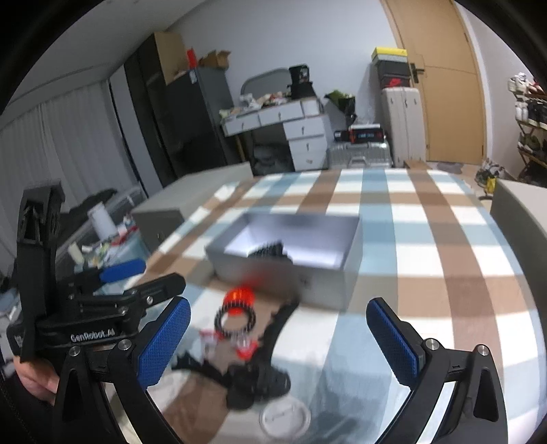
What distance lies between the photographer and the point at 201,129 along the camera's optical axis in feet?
6.106

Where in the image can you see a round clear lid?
[285,418]

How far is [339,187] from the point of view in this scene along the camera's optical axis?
1.586 feet

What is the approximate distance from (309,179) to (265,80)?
6.119 feet

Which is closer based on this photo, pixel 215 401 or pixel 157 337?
pixel 157 337

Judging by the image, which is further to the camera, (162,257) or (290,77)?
(290,77)

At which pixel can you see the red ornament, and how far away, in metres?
[239, 297], 0.255 metres

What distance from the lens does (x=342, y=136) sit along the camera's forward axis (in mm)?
1421

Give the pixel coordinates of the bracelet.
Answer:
(235,319)

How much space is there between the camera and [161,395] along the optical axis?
6.02 inches

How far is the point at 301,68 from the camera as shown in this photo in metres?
1.291

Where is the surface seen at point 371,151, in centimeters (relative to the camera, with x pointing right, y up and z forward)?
(63.3, 59.0, 127.1)

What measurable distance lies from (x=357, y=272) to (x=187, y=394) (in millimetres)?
234

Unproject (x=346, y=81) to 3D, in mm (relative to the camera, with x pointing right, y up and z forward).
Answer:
(644, 1496, 1533)

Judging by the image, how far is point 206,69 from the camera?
1.559m

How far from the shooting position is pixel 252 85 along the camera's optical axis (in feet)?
5.887

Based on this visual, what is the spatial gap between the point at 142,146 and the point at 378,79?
300.2cm

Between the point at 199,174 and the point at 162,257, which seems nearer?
the point at 162,257

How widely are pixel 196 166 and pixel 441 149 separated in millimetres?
2693

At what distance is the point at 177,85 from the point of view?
5.236 feet
